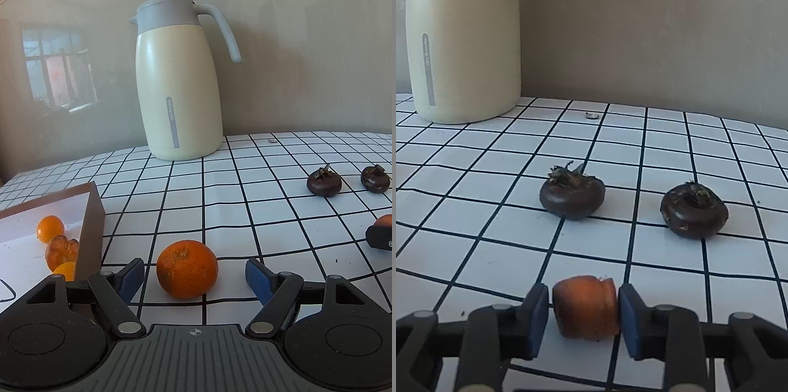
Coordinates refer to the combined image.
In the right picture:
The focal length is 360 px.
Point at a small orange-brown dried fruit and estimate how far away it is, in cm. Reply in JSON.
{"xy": [585, 306], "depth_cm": 13.4}
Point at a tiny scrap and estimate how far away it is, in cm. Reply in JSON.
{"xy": [591, 115], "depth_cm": 39.9}
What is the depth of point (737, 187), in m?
0.28
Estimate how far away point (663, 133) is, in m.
0.37
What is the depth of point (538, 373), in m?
0.15
